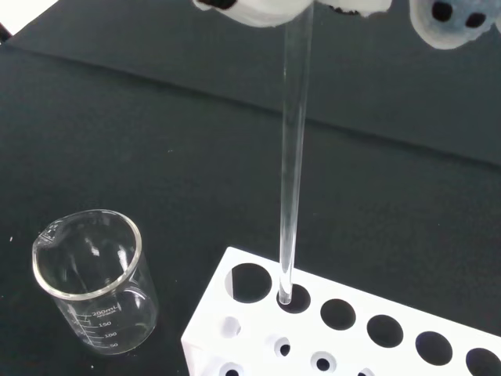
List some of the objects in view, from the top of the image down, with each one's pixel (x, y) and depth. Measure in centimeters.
- clear glass beaker: [92, 264]; 36.1 cm
- white test tube rack: [342, 330]; 31.4 cm

